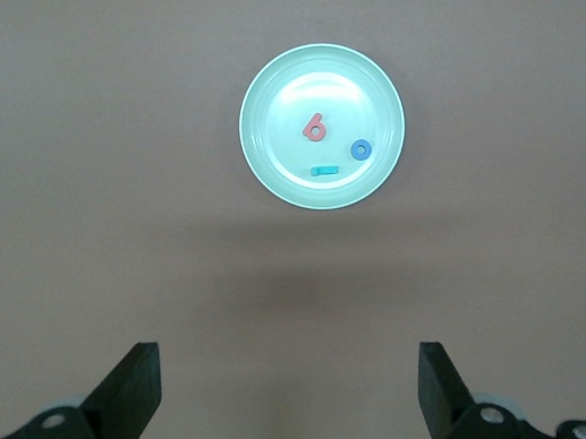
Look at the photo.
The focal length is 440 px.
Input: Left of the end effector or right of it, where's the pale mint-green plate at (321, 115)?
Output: It's right for the pale mint-green plate at (321, 115).
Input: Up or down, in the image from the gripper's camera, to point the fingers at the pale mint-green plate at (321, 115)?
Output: Up, in its own frame.
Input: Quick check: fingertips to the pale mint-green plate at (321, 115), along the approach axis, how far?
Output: 38.9 cm or so.
